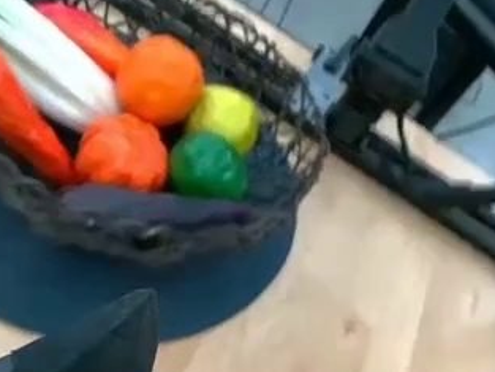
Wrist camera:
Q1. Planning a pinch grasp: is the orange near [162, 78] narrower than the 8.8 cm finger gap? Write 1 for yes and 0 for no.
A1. 1

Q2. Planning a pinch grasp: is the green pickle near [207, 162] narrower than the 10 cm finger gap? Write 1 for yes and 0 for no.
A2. 1

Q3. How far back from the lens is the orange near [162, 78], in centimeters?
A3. approximately 42.8 cm

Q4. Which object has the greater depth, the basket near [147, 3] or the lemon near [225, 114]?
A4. the basket

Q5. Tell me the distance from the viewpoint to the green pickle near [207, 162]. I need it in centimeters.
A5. approximately 43.0 cm

